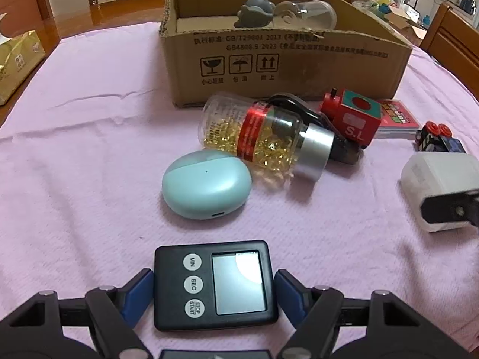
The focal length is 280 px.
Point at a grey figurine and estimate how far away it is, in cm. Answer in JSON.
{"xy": [256, 13], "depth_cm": 28.0}
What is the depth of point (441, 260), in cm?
16.3
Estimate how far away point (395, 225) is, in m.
0.18
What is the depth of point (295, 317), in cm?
11.3
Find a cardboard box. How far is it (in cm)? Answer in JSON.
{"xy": [211, 57], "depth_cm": 20.5}
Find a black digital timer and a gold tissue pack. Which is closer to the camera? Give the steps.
Black digital timer: pixel (219, 285), depth ≈ 14.6 cm
Gold tissue pack: pixel (6, 67), depth ≈ 25.9 cm
Compare the depths: 14.6 < 25.9
Closer to the camera: black digital timer
